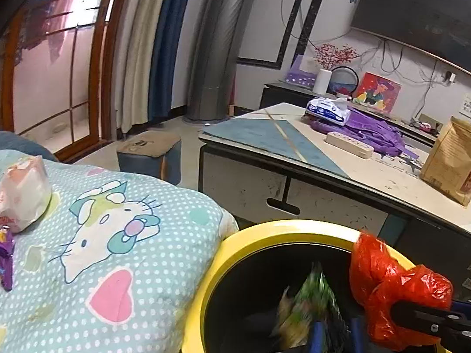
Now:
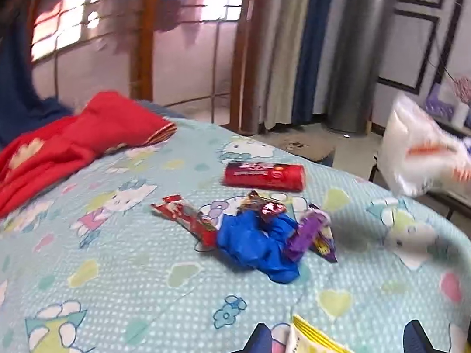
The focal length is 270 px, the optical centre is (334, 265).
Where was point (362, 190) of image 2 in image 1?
[84, 183]
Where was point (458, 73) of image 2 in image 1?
[320, 40]
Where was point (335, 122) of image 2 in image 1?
[194, 112]
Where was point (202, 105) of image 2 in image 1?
[66, 120]
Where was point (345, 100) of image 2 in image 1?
[203, 88]
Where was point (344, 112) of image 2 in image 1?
[201, 100]
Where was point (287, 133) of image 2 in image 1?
[146, 134]
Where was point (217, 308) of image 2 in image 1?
out of view
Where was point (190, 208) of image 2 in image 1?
out of view
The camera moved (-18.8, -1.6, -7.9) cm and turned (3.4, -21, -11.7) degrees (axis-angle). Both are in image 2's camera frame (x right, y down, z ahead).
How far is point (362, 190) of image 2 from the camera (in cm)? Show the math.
Same point in image 1: (84, 183)
Lens distortion: too large to triangulate
Estimated depth ≈ 33.0 cm
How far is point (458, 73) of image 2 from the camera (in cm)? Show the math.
Same point in image 1: (320, 40)
Lens distortion: too large to triangulate
Estimated depth ≈ 160.7 cm
